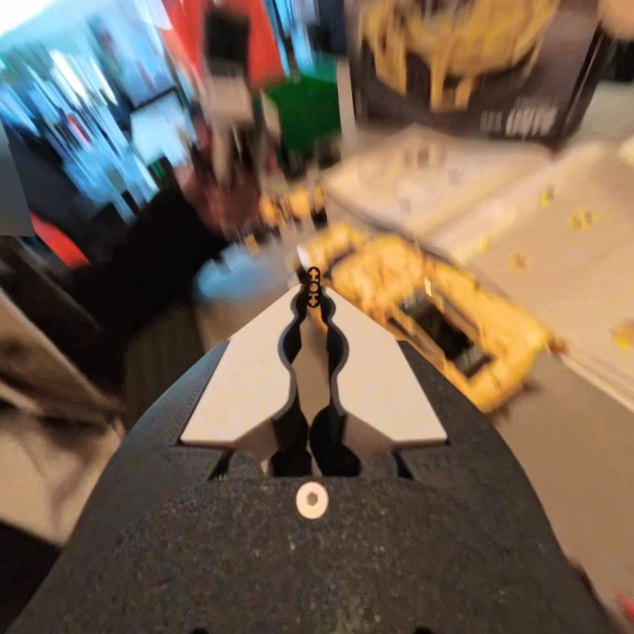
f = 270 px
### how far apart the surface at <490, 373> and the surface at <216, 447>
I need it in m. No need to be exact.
0.17 m

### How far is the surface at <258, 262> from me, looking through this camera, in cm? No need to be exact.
40 cm

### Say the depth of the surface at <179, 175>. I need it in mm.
303 mm

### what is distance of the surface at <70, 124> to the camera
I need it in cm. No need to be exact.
299 cm

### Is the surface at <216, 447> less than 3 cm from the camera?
no

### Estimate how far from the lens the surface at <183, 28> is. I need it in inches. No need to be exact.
31 in

